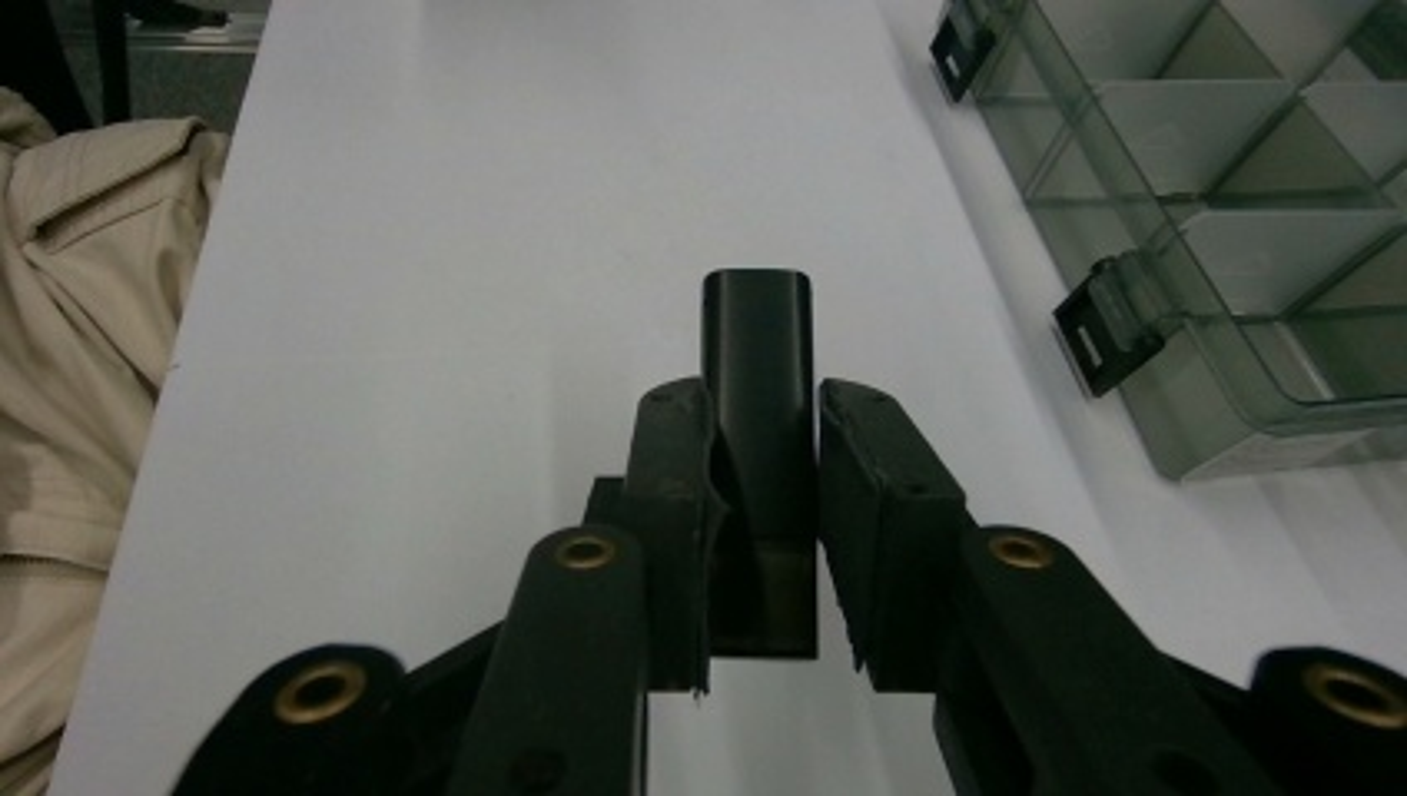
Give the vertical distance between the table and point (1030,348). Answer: 0.0 centimetres
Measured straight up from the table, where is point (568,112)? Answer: 0.0 centimetres
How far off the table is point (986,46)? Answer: 2.5 centimetres
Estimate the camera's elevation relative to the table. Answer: 15.3 centimetres
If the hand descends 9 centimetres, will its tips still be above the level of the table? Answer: no
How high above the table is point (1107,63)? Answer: 1.8 centimetres
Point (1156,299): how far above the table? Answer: 3.3 centimetres
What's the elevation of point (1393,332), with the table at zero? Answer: 2.4 centimetres
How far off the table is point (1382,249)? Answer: 3.5 centimetres
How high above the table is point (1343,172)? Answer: 3.9 centimetres
